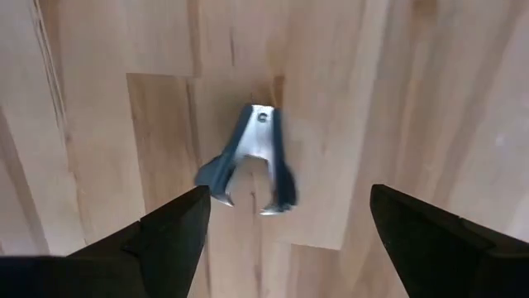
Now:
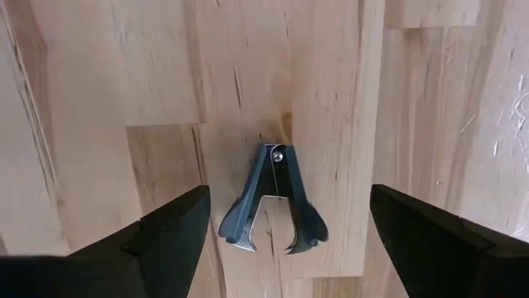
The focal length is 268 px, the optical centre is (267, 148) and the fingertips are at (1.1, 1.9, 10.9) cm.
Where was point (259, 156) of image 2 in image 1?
[245, 116]
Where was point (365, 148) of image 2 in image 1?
[356, 120]
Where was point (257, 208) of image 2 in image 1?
[236, 166]
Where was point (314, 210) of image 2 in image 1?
[291, 174]
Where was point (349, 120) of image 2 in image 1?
[342, 89]
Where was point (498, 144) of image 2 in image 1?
[504, 137]
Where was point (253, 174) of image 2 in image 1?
[236, 133]
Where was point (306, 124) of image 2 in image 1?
[297, 89]
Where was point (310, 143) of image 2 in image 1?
[300, 108]
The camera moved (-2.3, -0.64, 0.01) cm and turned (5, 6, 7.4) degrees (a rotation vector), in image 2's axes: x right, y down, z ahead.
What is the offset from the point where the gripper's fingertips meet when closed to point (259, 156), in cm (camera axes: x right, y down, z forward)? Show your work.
Match in image 1: (245, 116)
Lens distortion: small
Without the rotation = (245, 116) rotated by (-5, -6, -7.4) degrees = (214, 144)
Parallax in x = 214 - 259 = -45 px
Pixels from centre = 214 - 267 = -53 px
Depth = (focal length * move right - pixels from centre * move ahead) / parallax = (268 * (-2.3) - (-53) * 0.01) / (-45) = (-616.4 - (-0.53)) / (-45) = -615.87 / (-45) = 13.7 cm
Right of the camera = (x - centre x) * depth / focal length = (259 - 267) * 13.7 / 268 = -0.4 cm
Down from the camera = (y - centre y) * depth / focal length = (156 - 148) * 13.7 / 268 = 0.4 cm
From the fingertips = (right, down, depth) - fingertips = (-0.4, 0.4, 13.7) - (1.1, 1.9, 10.9) = (-1.5, -1.5, 2.8) cm
Between the fingers? no
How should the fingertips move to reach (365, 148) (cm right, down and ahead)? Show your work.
Match in image 1: (356, 120)
Lens distortion: small
Without the rotation = (356, 120) rotated by (-5, -6, -7.4) degrees = (323, 135)
Parallax in x = 323 - 365 = -42 px
Pixels from centre = 323 - 267 = 56 px
Depth = (focal length * move right - pixels from centre * move ahead) / parallax = (268 * (-2.3) - 56 * 0.01) / (-42) = (-616.4 - 0.56) / (-42) = -616.96 / (-42) = 14.7 cm
Right of the camera = (x - centre x) * depth / focal length = (365 - 267) * 14.7 / 268 = 5.4 cm
Down from the camera = (y - centre y) * depth / focal length = (148 - 148) * 14.7 / 268 = 0.0 cm
From the fingertips = (right, down, depth) - fingertips = (5.4, 0.0, 14.7) - (1.1, 1.9, 10.9) = (4.3, -1.9, 3.8) cm
Between the fingers? no
